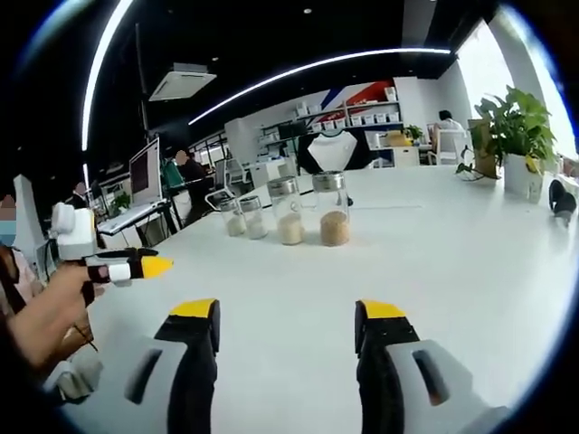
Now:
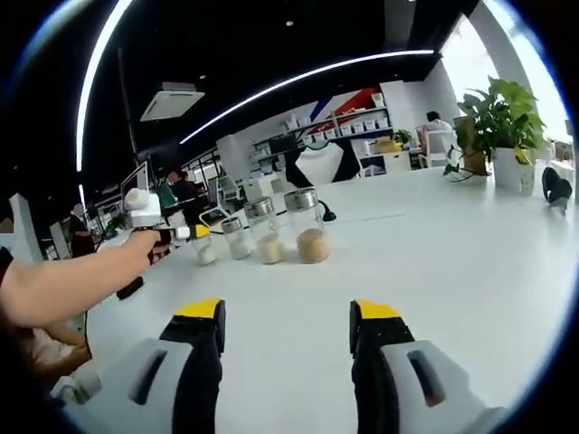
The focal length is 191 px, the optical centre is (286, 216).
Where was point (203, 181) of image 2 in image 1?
[208, 163]
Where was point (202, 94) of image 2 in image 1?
[213, 76]
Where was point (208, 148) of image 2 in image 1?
[216, 131]
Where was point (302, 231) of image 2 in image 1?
[327, 212]
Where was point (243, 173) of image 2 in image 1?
[251, 156]
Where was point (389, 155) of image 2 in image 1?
[399, 149]
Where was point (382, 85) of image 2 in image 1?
[395, 79]
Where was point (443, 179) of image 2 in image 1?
[456, 177]
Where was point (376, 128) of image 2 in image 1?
[387, 122]
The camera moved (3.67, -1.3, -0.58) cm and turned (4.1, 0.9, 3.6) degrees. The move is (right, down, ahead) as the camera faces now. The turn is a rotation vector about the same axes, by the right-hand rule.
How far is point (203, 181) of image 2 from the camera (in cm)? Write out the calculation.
Match in image 1: (208, 163)
Lens distortion: too large to triangulate
Depth ≈ 612.3 cm
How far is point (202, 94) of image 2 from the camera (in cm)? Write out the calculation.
Match in image 1: (213, 76)
Lens distortion: too large to triangulate
Depth ≈ 253.0 cm
